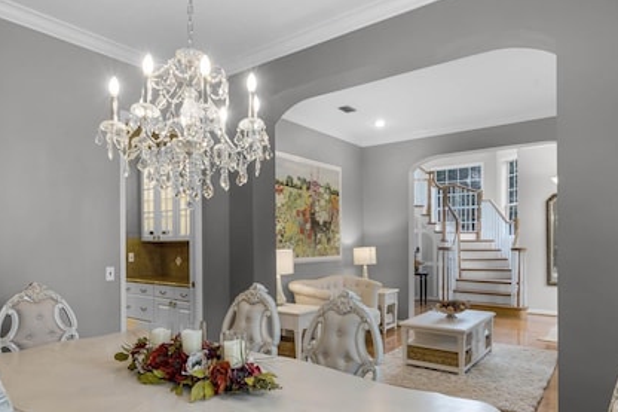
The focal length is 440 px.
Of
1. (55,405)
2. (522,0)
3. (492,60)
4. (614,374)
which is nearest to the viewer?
(55,405)

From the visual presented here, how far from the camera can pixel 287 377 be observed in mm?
1803

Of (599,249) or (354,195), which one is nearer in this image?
(599,249)

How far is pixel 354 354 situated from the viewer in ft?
6.92

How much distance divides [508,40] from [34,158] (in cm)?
330

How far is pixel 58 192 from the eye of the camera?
329 cm

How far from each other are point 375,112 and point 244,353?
463cm

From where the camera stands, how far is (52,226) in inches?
127

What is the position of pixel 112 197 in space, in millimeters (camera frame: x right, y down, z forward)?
(-1648, -65, 3614)

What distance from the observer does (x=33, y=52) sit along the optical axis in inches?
127

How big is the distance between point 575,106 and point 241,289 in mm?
2794

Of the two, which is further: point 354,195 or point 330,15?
point 354,195

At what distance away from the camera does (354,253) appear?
6552 mm

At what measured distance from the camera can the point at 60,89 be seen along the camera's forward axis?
11.0ft

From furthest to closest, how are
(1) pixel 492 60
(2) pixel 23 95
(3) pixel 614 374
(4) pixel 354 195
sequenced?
(4) pixel 354 195, (1) pixel 492 60, (2) pixel 23 95, (3) pixel 614 374

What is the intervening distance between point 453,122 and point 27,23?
16.4ft

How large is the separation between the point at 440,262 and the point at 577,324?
713 centimetres

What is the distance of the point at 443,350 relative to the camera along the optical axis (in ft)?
13.8

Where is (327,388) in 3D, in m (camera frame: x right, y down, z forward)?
(0.07, 0.72, 1.66)

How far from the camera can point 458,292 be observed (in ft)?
29.8

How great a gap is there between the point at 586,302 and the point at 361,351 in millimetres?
1255

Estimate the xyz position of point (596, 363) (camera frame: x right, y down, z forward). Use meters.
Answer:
(1.51, 0.84, 2.30)
